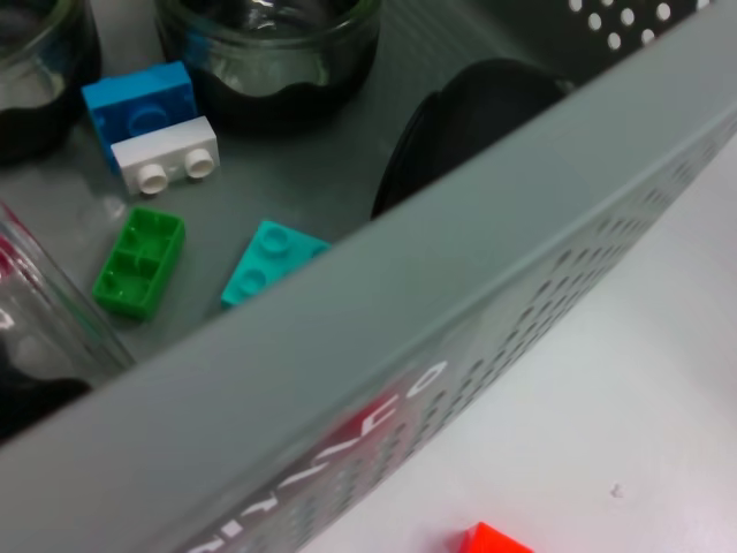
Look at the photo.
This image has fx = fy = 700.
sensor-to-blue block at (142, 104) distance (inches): 8.6
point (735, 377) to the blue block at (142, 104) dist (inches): 8.1
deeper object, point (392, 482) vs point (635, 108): point (392, 482)
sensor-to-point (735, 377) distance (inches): 8.9
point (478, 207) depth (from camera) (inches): 2.2
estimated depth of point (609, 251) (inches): 6.1
